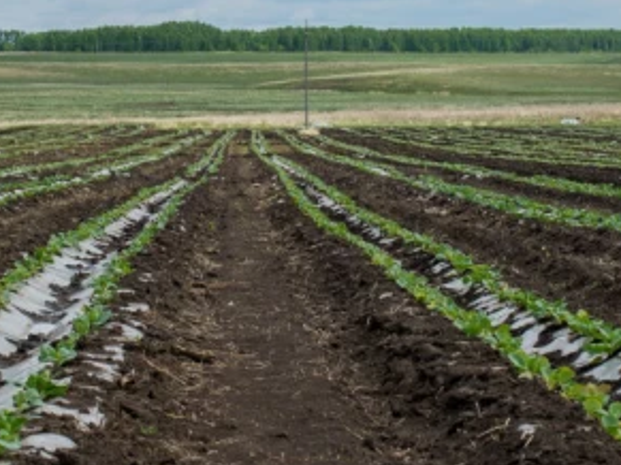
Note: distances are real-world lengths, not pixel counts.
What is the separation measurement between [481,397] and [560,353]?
69.2 inches

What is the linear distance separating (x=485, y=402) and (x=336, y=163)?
108 feet

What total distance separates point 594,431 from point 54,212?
18.3 meters

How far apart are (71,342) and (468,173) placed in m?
24.9

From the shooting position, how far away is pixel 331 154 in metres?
48.2

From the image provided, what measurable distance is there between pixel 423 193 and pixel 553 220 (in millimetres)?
7896

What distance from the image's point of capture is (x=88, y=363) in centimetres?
1084

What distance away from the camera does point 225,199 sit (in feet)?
101

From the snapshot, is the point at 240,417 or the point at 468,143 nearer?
the point at 240,417

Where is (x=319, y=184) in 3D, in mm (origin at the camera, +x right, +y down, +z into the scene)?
(197, -1115, 32513)

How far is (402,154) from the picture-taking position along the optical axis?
47.7 meters

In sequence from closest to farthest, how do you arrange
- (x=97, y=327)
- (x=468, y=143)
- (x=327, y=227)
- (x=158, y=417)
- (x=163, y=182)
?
(x=158, y=417)
(x=97, y=327)
(x=327, y=227)
(x=163, y=182)
(x=468, y=143)

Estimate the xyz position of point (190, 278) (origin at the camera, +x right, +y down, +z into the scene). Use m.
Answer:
(-1.52, 0.58, 17.72)

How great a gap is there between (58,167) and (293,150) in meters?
15.3

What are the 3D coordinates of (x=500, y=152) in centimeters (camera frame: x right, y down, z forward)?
(639, -269, 4731)

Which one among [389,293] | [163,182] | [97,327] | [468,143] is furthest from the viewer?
[468,143]

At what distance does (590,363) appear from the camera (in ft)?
35.6

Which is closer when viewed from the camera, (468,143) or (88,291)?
(88,291)

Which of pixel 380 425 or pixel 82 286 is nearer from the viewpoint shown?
pixel 380 425

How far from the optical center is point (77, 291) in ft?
52.6

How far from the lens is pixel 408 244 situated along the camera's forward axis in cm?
1942

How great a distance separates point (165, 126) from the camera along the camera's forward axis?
253 feet

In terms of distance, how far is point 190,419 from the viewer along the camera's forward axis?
10338mm
